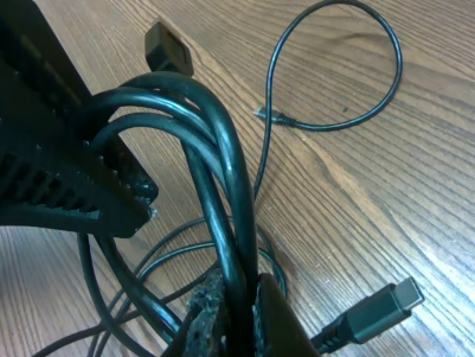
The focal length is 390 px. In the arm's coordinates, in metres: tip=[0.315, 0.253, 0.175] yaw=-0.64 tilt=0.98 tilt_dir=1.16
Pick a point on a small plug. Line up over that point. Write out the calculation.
Small plug: at (382, 310)
Where the gripper would land: (344, 338)
Error right in the picture ≈ 0.029 m
Error up in the picture ≈ -0.001 m
Picture right, in the arm's axes = (cos(yaw), sin(yaw)) = (cos(-0.64), sin(-0.64)) = (0.802, -0.597)
Picture up, in the arm's axes = (-sin(yaw), cos(yaw)) = (0.597, 0.802)
Move = error right * picture right + error up * picture up = 0.029 * (0.802, -0.597) + (-0.001) * (0.597, 0.802) = (0.023, -0.018) m
New position = tip + move = (0.315, 0.253) + (0.023, -0.018) = (0.338, 0.235) m
Length of the move = sqrt(0.023^2 + (-0.018)^2) = 0.029 m
Lined up before the move (within 0.02 m)? 0.029 >= 0.02, so no
